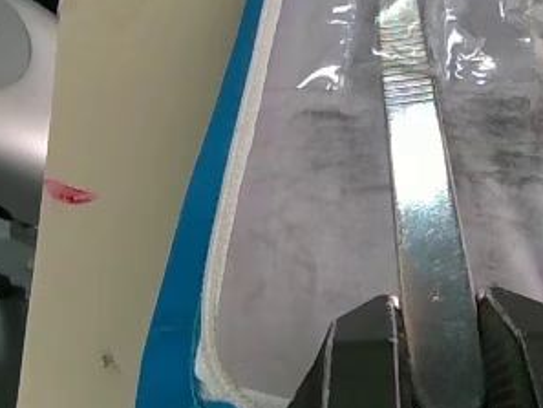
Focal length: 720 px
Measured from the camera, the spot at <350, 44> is 15.3 centimeters away.
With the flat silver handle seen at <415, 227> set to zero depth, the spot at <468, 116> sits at 3.2 centimeters.
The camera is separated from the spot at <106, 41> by 16.4 centimeters.
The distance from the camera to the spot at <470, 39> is 15.2 centimeters.
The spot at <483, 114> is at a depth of 14.1 centimeters.
